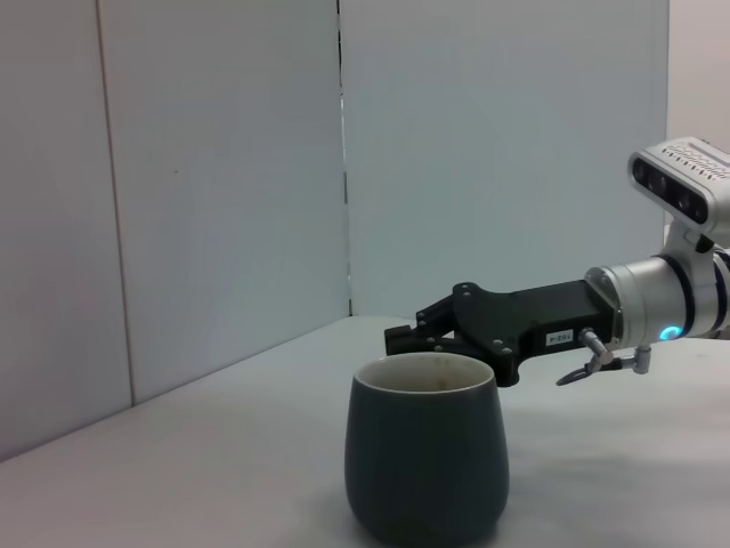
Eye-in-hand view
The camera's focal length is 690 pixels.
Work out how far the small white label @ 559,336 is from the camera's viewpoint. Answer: 439 millimetres
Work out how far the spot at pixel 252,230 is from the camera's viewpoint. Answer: 766 millimetres
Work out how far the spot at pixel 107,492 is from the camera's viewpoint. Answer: 462 millimetres
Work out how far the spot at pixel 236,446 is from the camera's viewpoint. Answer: 529 millimetres
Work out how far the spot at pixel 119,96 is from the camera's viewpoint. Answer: 600 millimetres
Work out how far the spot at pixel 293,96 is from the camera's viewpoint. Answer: 826 millimetres
